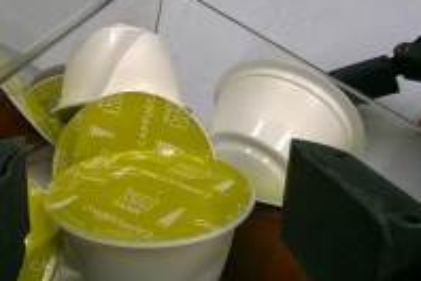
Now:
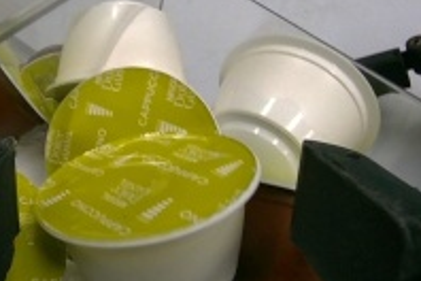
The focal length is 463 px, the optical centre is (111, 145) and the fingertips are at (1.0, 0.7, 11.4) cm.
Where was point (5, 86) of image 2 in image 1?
[13, 113]
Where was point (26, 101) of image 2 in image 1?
[33, 126]
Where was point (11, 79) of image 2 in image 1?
[19, 107]
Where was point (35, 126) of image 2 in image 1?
[41, 148]
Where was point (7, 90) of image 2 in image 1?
[15, 116]
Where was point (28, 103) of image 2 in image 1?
[35, 128]
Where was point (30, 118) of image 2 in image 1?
[37, 141]
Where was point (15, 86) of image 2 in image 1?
[23, 113]
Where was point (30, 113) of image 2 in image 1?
[37, 137]
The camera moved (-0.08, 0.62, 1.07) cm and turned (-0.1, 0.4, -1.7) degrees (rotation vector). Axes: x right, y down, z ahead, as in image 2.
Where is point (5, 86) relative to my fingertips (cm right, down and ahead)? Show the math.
Match in image 1: (13, 113)
Lens distortion: small
Without the rotation = (13, 113) rotated by (0.1, -0.4, 1.7) degrees = (11, 109)
Parallax in y = 109 - 86 = 23 px
Pixels from centre = 109 - 145 = -36 px
Depth = (focal length × move down - pixels from centre × move ahead) / parallax = (463 × 0.62 - (-36) × 1.07) / 23 = (287.06 - (-38.52)) / 23 = 325.58 / 23 = 14.2 cm
Right of the camera = (x - centre x) × depth / focal length = (5 - 111) × 14.2 / 463 = -3.3 cm
Down from the camera = (y - centre y) × depth / focal length = (86 - 145) × 14.2 / 463 = -1.8 cm
Offset = (right, down, depth) - fingertips = (-3.3, -1.8, 14.2) - (1.0, 0.7, 11.4) = (-4.3, -2.5, 2.8) cm
Would closing now pinch that exact spot? no
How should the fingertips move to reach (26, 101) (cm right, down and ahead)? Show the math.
Match in image 1: (33, 126)
Lens distortion: small
Without the rotation = (33, 126) rotated by (0.1, -0.4, 1.7) degrees = (30, 123)
Parallax in y = 123 - 101 = 22 px
Pixels from centre = 123 - 145 = -22 px
Depth = (focal length × move down - pixels from centre × move ahead) / parallax = (463 × 0.62 - (-22) × 1.07) / 22 = (287.06 - (-23.54)) / 22 = 310.6 / 22 = 14.1 cm
Right of the camera = (x - centre x) × depth / focal length = (26 - 111) × 14.1 / 463 = -2.6 cm
Down from the camera = (y - centre y) × depth / focal length = (101 - 145) × 14.1 / 463 = -1.3 cm
Offset = (right, down, depth) - fingertips = (-2.6, -1.3, 14.1) - (1.0, 0.7, 11.4) = (-3.6, -2.0, 2.7) cm
Would closing now pinch that exact spot? no
